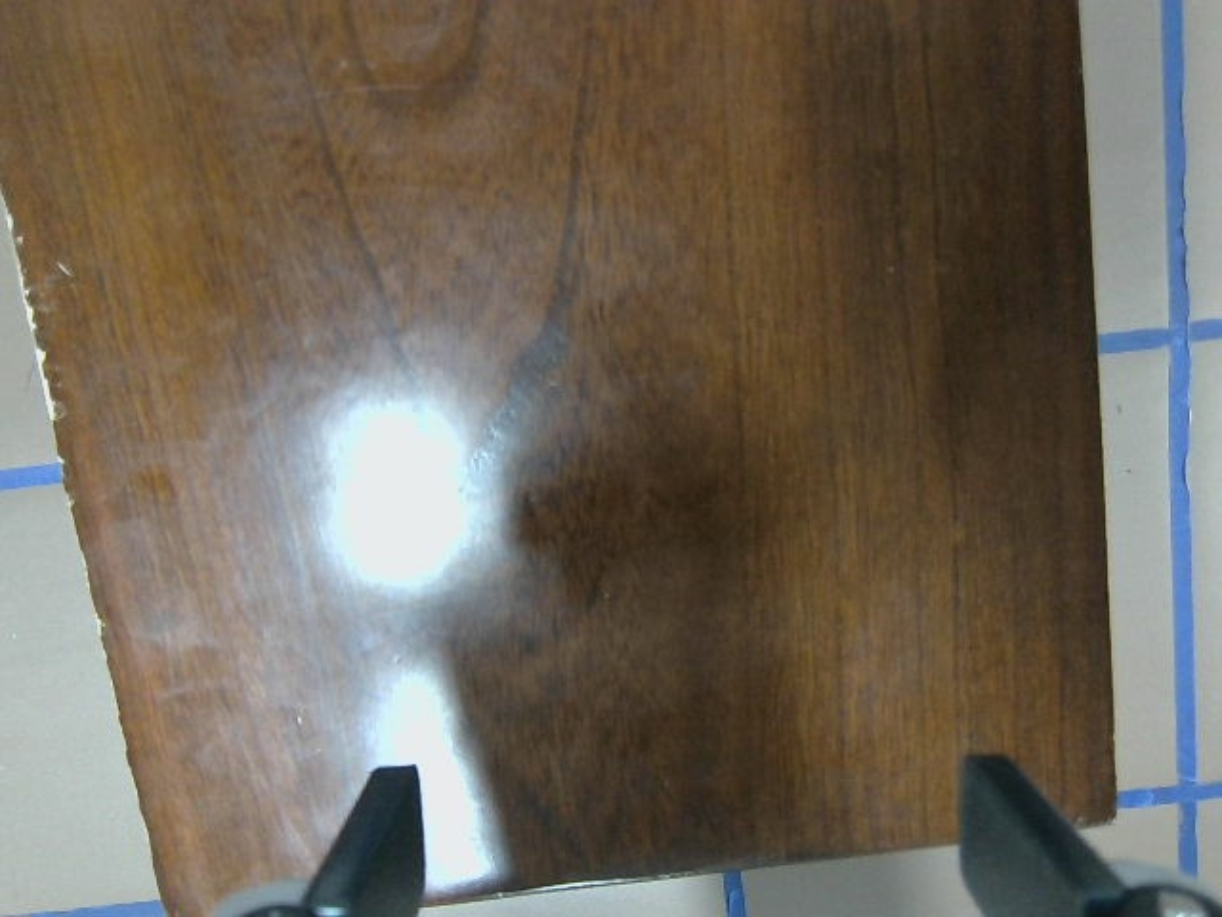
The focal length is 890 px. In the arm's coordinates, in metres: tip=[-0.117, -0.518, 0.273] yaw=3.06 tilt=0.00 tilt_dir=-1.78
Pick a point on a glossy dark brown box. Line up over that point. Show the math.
Glossy dark brown box: pixel (631, 383)
Where the gripper would land: (666, 657)
Offset right in the image ≈ -0.008 m
Offset up in the image ≈ 0.071 m
Image right, in the arm's axes = (cos(yaw), sin(yaw)) = (cos(3.06), sin(3.06)) = (-0.997, 0.082)
Image up, in the arm's axes = (-sin(yaw), cos(yaw)) = (-0.082, -0.997)
Move = offset right × image right + offset up × image up = -0.008 × (-0.997, 0.082) + 0.071 × (-0.082, -0.997) = (0.002, -0.071) m
Goal = tip + move = (-0.117, -0.518) + (0.002, -0.071) = (-0.115, -0.589) m
Distance to move = √(0.002² + (-0.071)²) = 0.071 m
Lined up before the move (within 0.02 m)? 0.071 ≥ 0.02, so no
